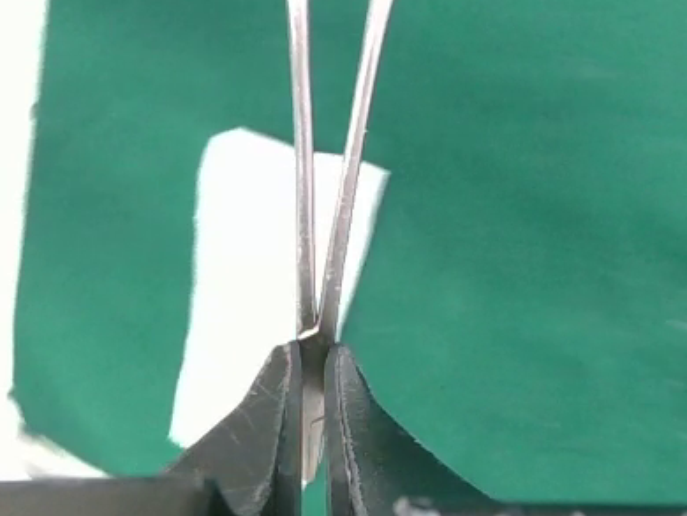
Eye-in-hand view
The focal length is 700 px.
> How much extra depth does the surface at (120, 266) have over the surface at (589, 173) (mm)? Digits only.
62
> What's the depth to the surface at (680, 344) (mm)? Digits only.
213
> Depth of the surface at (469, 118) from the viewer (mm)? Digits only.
214
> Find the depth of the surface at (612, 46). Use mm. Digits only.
197
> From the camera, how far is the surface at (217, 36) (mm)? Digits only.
231
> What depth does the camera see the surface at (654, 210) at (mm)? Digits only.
205
